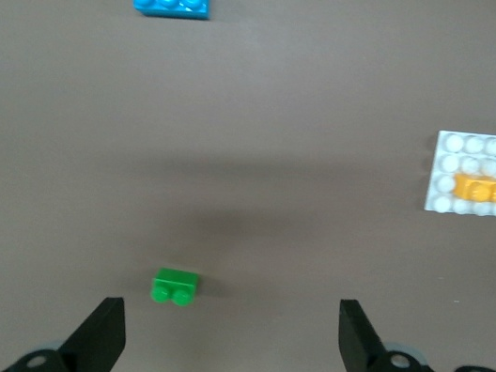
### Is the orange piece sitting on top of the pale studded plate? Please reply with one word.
Yes

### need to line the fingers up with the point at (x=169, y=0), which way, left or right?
left

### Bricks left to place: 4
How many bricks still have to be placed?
4 bricks

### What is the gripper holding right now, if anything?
Nothing

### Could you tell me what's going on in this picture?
A few toy building bricks are spread out on a plain greyish surface, seen from above. There is a small green brick near the bottom, a blue one cut off at the top, and a pale studded plate with an orange piece on it at the right. Two dark gripper fingers reach in from the bottom corners.

